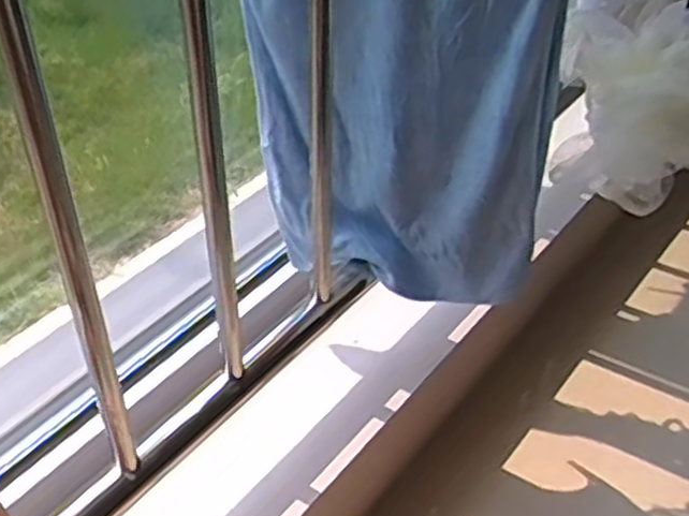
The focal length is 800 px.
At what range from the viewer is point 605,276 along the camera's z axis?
4.064ft

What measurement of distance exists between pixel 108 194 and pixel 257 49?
1.937 m

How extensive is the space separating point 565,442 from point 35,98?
80.2 cm

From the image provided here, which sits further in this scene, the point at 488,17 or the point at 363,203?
the point at 363,203

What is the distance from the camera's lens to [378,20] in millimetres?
681

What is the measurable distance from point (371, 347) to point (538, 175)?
269mm

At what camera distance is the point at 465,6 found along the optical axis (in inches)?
26.18

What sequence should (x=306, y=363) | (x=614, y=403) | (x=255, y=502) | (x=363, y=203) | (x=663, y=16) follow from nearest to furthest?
(x=663, y=16) < (x=255, y=502) < (x=363, y=203) < (x=306, y=363) < (x=614, y=403)

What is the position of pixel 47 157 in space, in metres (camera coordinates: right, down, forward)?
(-0.162, -0.055, 0.433)

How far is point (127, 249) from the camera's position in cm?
252.5

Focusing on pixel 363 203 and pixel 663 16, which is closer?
pixel 663 16

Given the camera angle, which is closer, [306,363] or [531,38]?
[531,38]

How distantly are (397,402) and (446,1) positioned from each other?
391 mm

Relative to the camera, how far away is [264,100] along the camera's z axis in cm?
74.0

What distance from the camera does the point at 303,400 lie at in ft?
2.889

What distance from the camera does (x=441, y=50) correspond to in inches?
27.10

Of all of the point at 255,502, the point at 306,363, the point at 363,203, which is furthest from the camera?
the point at 306,363

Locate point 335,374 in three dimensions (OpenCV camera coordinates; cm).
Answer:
(-1.1, 12.9, 87.5)

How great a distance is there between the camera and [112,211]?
253.3 cm

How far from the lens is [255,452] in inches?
34.55

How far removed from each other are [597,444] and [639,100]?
0.520m

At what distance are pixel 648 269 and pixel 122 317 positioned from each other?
878 mm

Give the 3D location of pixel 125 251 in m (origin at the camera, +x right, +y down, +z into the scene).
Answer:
(-0.701, -0.020, 2.519)
